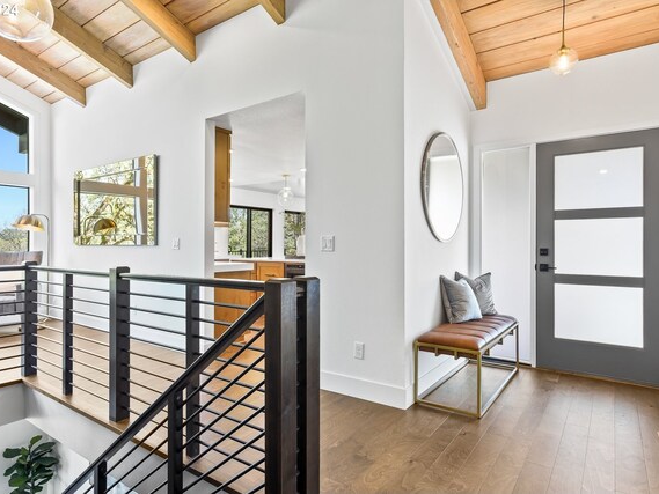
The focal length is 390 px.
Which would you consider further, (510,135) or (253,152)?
(253,152)

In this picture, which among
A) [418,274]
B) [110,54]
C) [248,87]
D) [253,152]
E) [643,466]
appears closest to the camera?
[643,466]

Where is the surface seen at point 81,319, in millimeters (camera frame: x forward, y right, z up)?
(5212, -3235, -953)

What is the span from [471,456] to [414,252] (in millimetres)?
1300

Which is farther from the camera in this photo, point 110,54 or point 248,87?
point 110,54

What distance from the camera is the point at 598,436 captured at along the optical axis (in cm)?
225

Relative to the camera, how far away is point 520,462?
1997mm

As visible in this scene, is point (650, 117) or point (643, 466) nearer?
point (643, 466)

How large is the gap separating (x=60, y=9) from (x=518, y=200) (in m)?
4.66

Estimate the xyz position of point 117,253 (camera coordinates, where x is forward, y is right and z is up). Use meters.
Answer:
(4.65, -2.47, -0.08)

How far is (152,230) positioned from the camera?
422cm

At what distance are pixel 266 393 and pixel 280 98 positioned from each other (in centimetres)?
266

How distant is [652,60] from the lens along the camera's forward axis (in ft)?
9.98

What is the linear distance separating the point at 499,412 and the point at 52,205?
20.0 feet

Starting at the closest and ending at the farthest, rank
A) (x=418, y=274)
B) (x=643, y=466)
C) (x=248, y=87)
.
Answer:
(x=643, y=466), (x=418, y=274), (x=248, y=87)

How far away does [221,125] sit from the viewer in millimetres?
3971

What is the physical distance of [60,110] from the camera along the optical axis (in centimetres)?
549

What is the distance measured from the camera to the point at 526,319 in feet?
12.2

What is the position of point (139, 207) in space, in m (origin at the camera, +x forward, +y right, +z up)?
(4.33, -2.07, 0.43)

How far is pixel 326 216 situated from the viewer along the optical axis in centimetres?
303

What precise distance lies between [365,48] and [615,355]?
315cm

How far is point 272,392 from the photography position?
1.24m

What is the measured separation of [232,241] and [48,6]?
656 centimetres
